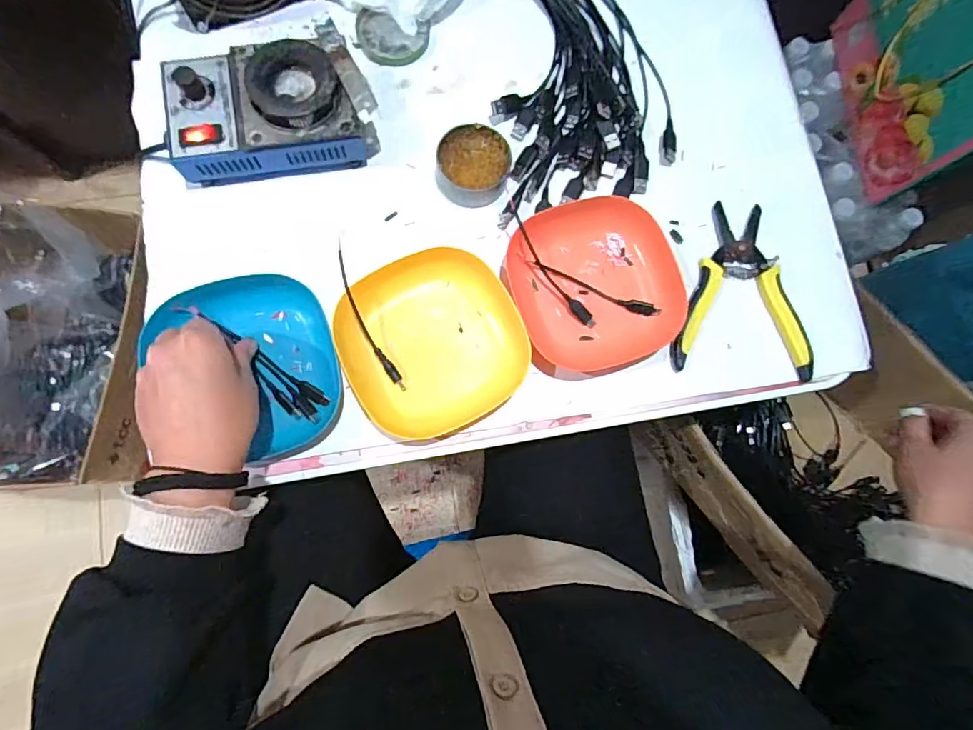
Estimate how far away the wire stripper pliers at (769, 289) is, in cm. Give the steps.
Edge pixels: (716, 202), (809, 381)
True size across the line of sight: about 17.7 cm
Size in the image = sqrt((809 - 716)^2 + (381 - 202)^2) = 202 px
Focal length: about 510 px
Distance from the camera = focal length * true size / size in the image = 510 * 17.7 / 202 = 44.7 cm
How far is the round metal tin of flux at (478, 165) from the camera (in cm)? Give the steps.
Edge pixels: (473, 123), (473, 208)
True size across the line of sight: about 7.4 cm
Size in the image = 208 - 123 = 85 px
Distance from the camera = focal length * true size / size in the image = 510 * 7.4 / 85 = 44.4 cm
